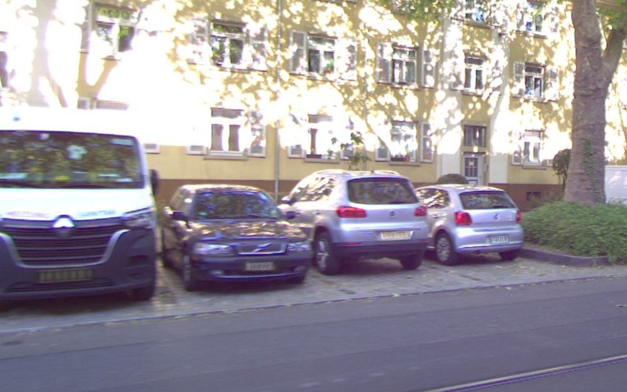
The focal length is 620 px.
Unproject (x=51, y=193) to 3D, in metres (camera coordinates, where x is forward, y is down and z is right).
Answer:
(7.61, -0.03, -2.88)

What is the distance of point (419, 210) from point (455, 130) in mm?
15720

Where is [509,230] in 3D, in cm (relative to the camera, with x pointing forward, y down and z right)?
(1099, 63, 361)

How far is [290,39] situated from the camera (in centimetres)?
2280

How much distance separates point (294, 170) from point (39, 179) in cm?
1573

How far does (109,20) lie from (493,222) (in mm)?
15229

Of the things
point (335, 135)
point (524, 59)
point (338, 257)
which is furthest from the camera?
point (524, 59)

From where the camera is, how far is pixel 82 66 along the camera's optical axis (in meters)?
20.7

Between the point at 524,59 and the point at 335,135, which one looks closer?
the point at 335,135

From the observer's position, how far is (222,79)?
72.8 ft

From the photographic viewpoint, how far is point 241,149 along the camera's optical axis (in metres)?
22.4

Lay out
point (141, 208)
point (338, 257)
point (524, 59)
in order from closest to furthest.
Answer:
point (141, 208) < point (338, 257) < point (524, 59)

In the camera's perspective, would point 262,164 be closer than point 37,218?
No

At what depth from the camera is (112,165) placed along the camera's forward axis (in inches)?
376

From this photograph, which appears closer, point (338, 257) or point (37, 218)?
point (37, 218)

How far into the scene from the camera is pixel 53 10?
67.0ft

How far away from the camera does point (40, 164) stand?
362 inches

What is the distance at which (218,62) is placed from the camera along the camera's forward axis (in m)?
22.0

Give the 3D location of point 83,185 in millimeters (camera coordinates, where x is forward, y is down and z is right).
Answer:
(7975, -127, -2657)

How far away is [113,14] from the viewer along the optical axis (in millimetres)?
21179

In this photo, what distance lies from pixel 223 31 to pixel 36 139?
13.7 m

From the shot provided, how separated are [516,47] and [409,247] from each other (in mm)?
19249

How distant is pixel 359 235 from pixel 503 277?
237 centimetres
